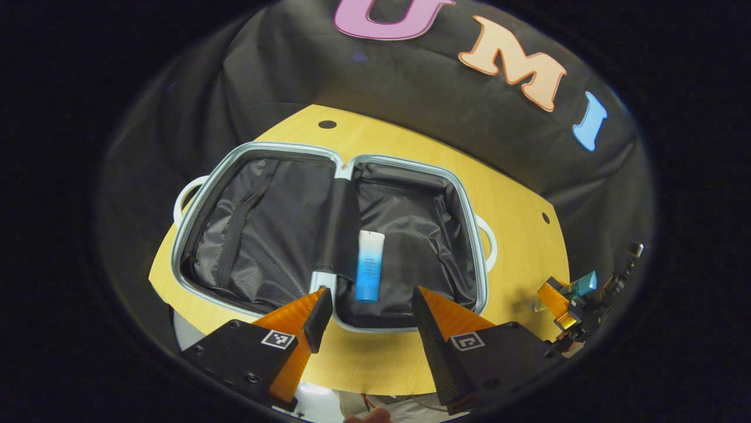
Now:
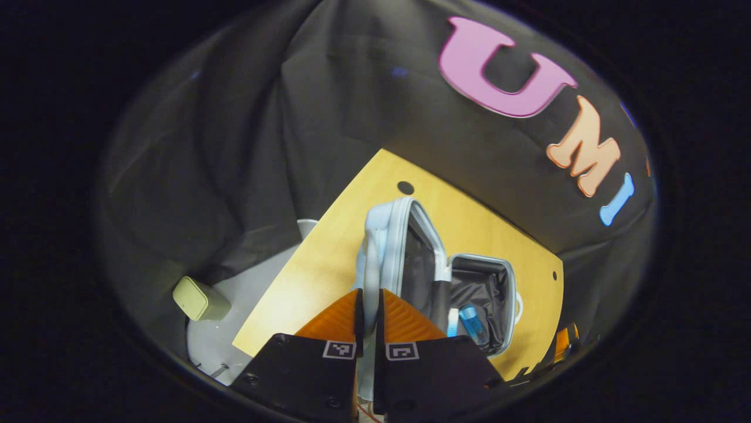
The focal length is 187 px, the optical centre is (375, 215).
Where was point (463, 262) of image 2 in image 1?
[378, 170]
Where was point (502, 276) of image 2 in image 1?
[450, 194]
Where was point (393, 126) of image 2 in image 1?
[314, 81]
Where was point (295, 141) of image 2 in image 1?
[241, 118]
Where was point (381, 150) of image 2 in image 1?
[311, 105]
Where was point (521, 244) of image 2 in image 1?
[486, 176]
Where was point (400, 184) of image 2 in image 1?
[322, 123]
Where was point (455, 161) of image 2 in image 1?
[376, 95]
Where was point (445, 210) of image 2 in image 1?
[372, 141]
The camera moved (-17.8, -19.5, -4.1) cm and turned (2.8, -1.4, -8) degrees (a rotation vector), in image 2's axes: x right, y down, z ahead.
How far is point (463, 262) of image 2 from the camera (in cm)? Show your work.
In image 1: (378, 170)
Lens distortion: too large to triangulate
Estimated depth ≈ 39.0 cm
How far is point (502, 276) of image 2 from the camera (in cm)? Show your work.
In image 1: (450, 194)
Lens distortion: too large to triangulate
Estimated depth ≈ 40.2 cm
